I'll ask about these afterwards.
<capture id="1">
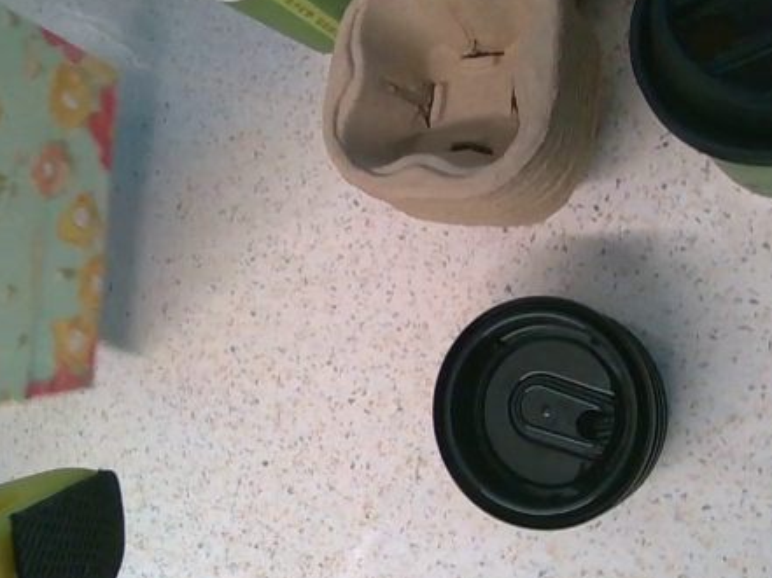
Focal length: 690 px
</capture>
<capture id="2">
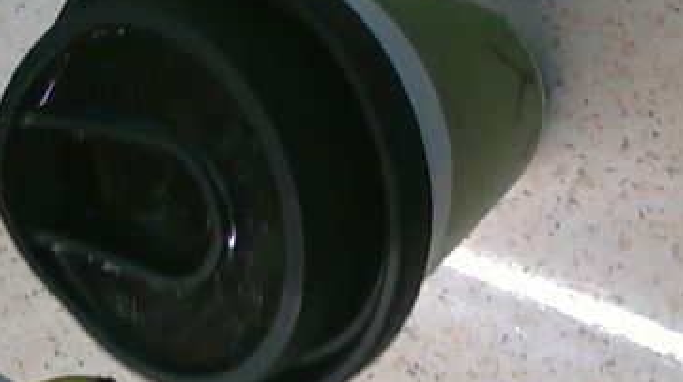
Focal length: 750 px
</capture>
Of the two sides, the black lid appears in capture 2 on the left.
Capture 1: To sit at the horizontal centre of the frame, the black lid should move left.
